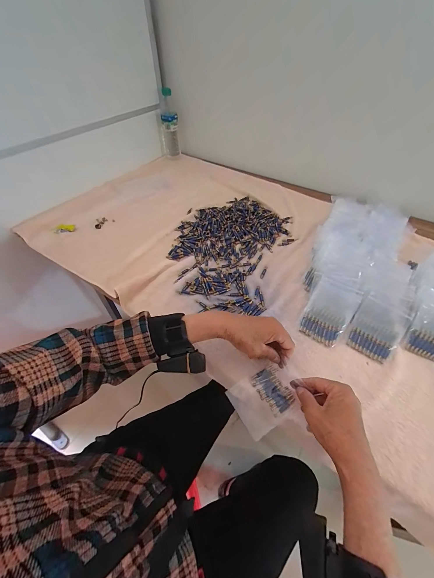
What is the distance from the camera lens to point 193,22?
0.694 m

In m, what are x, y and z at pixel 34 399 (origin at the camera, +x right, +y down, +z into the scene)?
(-0.198, 0.120, 0.251)

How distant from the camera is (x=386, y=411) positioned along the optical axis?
347 millimetres

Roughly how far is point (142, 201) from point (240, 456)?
3.327 feet

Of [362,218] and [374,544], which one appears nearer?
[374,544]

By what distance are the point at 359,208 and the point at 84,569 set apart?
2.581 ft

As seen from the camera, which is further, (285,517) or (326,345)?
(285,517)

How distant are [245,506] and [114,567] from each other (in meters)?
0.411

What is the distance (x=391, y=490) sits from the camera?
0.296m

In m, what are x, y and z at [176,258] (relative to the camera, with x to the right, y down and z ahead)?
(-0.097, -0.073, 0.563)

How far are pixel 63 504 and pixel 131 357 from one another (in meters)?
0.159

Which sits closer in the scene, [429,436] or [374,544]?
[374,544]

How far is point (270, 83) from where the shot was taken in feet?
2.616

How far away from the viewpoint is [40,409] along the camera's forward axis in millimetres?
260

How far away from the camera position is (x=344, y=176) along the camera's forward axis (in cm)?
129.8

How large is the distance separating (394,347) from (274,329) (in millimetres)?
231

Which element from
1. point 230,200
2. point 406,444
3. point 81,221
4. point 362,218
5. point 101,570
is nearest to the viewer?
point 101,570

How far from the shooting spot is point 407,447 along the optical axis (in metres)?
0.318

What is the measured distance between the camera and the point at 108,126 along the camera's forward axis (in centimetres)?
73.7

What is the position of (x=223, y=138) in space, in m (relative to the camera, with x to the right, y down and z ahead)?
(0.029, -0.628, 0.968)

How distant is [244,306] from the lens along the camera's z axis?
0.467 meters

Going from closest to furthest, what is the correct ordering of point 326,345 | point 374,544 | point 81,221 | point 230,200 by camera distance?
point 374,544 < point 326,345 < point 81,221 < point 230,200

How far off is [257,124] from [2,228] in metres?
0.958
